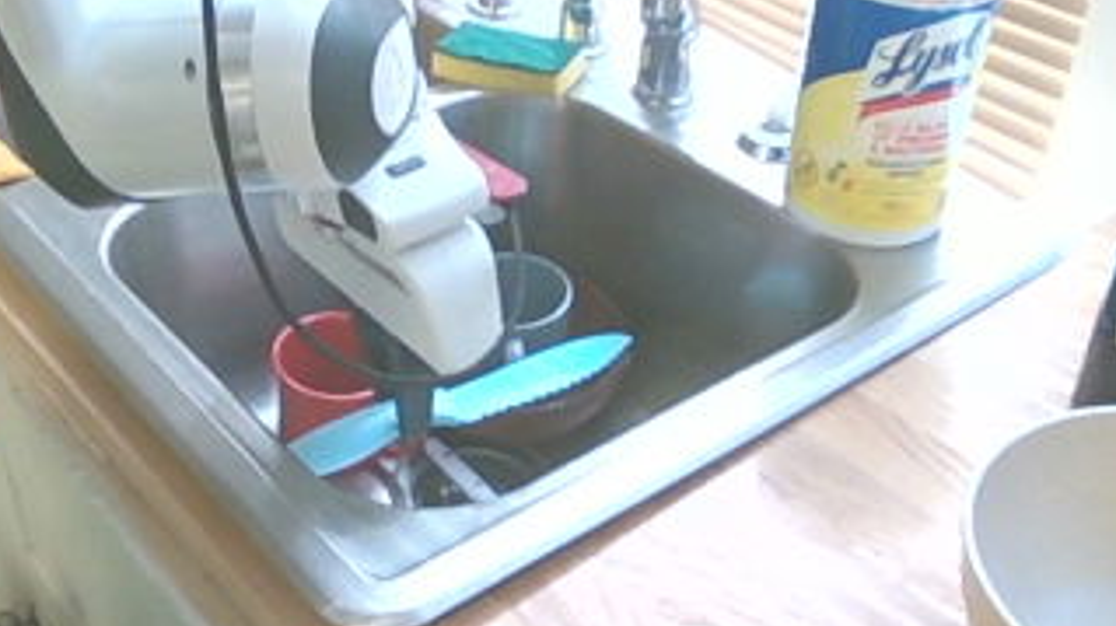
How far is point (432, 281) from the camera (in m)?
0.692
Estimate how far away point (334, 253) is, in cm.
79.3
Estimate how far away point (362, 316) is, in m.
0.817
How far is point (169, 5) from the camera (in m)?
0.607
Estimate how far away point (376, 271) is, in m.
0.749
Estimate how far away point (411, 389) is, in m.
0.816
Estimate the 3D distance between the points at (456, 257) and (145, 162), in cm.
16.4
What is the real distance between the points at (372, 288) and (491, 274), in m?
0.085
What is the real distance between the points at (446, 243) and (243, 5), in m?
0.165
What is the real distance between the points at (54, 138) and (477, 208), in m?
0.208
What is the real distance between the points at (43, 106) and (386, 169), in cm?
17.2
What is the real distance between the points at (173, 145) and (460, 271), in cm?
16.3
